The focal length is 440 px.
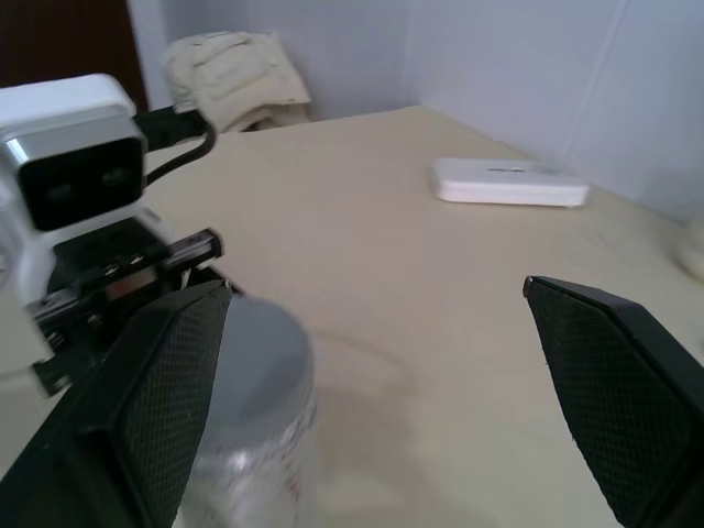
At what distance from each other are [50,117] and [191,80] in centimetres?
121.6

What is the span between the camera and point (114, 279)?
152 millimetres

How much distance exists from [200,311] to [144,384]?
0.02 metres

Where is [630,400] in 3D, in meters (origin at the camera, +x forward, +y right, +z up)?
(0.067, 0.044, -0.022)

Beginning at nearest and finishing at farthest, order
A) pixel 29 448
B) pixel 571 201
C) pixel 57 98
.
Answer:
pixel 29 448
pixel 57 98
pixel 571 201

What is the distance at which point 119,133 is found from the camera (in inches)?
5.79

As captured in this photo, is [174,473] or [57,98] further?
[57,98]

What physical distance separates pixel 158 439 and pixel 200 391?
18 millimetres

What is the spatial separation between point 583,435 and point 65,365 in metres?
0.16

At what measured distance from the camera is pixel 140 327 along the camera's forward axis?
72 mm

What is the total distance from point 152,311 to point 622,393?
7.8cm

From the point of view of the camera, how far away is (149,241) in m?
0.17

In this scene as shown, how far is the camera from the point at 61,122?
0.450 feet

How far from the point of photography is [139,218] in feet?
0.60

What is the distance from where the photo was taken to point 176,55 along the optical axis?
4.082 ft

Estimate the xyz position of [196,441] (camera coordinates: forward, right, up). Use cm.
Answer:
(7.9, -2.7, -3.3)

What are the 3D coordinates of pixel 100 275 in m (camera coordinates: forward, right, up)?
(0.151, -0.084, -0.006)

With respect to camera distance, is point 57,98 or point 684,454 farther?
point 57,98

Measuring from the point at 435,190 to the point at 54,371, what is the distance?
501 millimetres

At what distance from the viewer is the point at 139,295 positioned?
16.2 cm

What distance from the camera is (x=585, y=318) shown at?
0.08 m

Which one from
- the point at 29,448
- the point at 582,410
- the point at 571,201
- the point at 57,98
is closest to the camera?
the point at 29,448

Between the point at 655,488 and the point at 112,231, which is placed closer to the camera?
the point at 655,488
